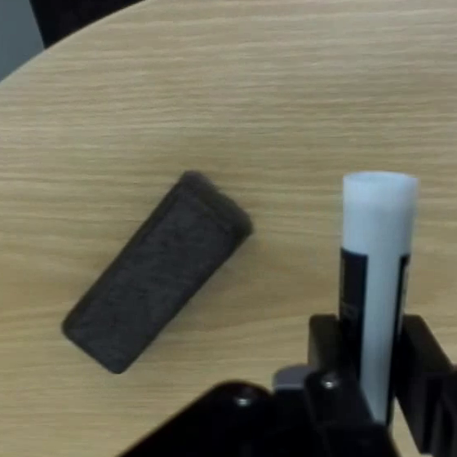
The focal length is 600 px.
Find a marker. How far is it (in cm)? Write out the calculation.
Location: (379, 193)
Endpoints: (340, 292), (403, 299)
Apparent size = sqrt((403 - 340)**2 + (299 - 292)**2) = 63 px
Physical size ~ 1.6 cm
Depth = focal length * physical size / apparent size = 600 * 1.6 / 63 = 15.2 cm
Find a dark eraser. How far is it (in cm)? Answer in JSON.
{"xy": [195, 228], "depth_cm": 33.1}
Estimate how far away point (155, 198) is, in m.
0.36
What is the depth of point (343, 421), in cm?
11.0
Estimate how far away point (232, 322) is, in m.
0.38
